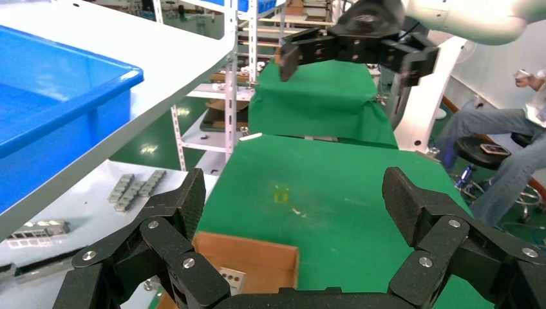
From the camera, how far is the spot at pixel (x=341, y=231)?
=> ~569 millimetres
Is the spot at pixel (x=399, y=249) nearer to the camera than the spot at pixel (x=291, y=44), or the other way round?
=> The spot at pixel (x=291, y=44)
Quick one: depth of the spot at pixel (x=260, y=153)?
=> ~793 millimetres
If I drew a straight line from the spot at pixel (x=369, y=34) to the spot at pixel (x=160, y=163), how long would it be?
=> ~2030 millimetres
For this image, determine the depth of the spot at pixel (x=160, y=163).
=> ~2077 millimetres
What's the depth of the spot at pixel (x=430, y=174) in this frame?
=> ~751 millimetres
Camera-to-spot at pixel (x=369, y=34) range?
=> ~286 millimetres
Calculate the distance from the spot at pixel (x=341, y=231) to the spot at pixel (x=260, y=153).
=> ~328 millimetres
